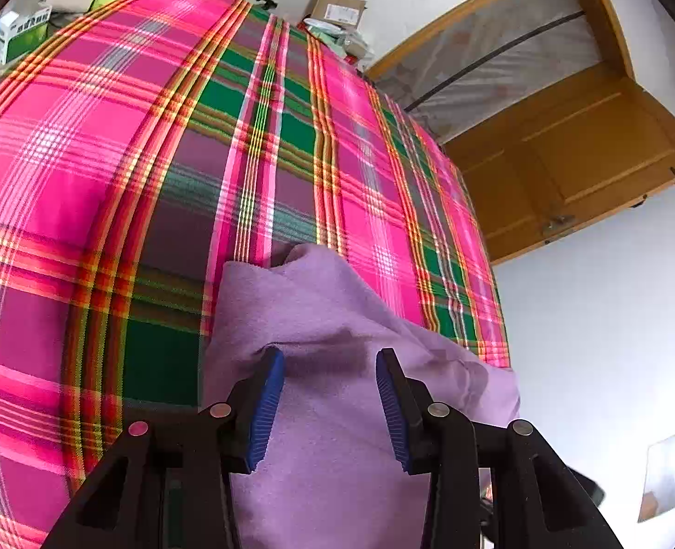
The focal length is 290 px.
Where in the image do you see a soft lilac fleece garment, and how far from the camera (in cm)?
(335, 315), 15.0 cm

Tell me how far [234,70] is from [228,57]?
2.5 centimetres

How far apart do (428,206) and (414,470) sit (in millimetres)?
375

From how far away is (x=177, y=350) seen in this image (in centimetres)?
11.6

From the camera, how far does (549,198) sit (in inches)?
40.48

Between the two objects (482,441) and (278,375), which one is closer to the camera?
(482,441)

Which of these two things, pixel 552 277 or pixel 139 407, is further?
pixel 552 277

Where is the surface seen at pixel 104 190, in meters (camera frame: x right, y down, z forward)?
(-0.122, -0.046, 0.109)

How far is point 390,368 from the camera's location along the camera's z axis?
0.333 ft

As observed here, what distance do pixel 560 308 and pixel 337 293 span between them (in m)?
1.403

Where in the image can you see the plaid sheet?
[103,172]

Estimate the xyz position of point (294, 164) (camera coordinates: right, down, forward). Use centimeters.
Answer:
(-3.5, -8.9, 21.7)

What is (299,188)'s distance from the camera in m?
0.212

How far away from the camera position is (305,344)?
0.137 meters

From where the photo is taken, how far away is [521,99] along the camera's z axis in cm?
133.7

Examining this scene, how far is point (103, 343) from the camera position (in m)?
0.092

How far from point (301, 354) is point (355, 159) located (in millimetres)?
225

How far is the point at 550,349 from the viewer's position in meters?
1.046
